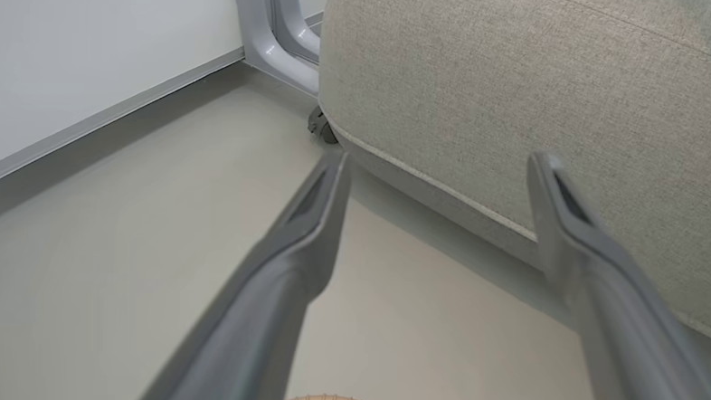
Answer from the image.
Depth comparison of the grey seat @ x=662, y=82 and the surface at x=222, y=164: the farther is the surface at x=222, y=164.
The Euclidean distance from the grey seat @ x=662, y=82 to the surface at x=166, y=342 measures 48.5 cm.
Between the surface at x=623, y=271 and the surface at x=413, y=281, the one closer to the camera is the surface at x=623, y=271.
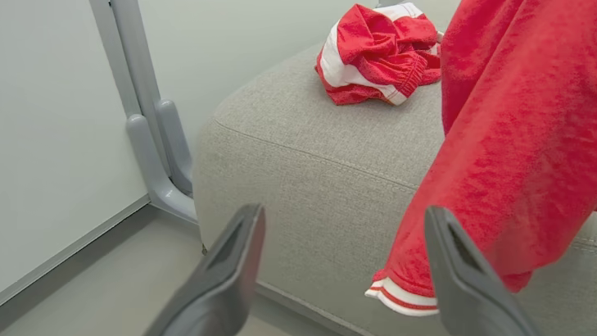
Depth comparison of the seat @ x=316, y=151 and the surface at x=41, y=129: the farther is the surface at x=41, y=129.
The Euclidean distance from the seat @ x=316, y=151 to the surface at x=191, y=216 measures 39.3 cm.
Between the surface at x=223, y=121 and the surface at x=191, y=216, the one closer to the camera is the surface at x=223, y=121.
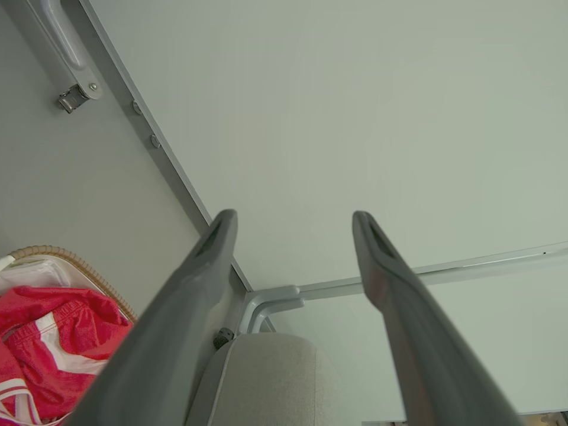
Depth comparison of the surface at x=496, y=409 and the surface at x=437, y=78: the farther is the surface at x=437, y=78.
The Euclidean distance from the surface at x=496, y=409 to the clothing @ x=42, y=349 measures 45.4 cm.
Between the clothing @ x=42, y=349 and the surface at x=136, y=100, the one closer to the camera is the clothing @ x=42, y=349.
